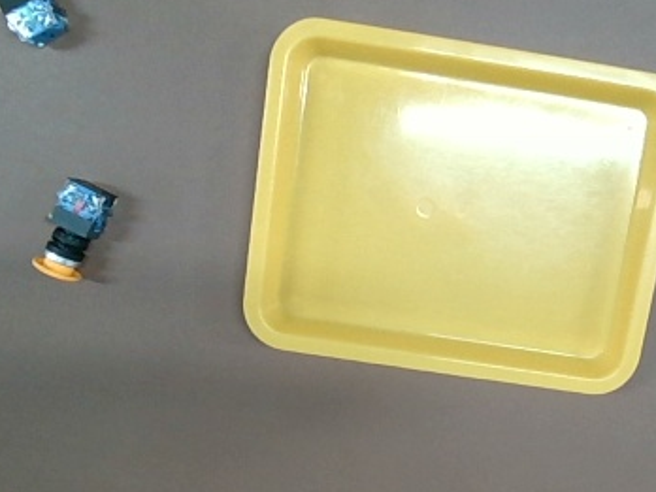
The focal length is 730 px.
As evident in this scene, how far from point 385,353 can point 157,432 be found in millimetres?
221

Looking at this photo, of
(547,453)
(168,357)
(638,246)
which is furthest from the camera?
(168,357)

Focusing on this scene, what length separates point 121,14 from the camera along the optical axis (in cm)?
63.8

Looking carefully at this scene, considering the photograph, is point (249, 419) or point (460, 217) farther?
point (249, 419)

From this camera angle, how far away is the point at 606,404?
0.60 m

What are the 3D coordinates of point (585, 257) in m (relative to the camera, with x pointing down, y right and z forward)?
(0.009, 0.218, 0.599)

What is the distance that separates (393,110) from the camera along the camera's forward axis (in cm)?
61.1

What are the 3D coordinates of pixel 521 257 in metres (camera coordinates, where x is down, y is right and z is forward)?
(0.009, 0.164, 0.606)

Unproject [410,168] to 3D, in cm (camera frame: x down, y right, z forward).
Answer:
(-6.4, 6.9, 61.3)

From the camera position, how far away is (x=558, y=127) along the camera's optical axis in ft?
1.95

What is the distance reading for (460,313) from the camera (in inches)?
24.32

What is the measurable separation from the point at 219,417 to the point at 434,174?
0.931ft

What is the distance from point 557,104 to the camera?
0.59 metres

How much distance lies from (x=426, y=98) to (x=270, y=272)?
7.55 inches

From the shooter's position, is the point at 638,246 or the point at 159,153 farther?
the point at 159,153

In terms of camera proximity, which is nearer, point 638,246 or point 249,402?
point 638,246

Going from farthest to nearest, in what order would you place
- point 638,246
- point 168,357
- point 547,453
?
point 168,357 > point 547,453 > point 638,246

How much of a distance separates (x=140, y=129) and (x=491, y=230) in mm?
303

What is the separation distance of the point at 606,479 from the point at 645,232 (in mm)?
225

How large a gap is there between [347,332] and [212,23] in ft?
0.90

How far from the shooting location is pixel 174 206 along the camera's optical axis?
645 millimetres

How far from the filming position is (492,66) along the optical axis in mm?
580

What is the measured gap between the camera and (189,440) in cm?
66.0
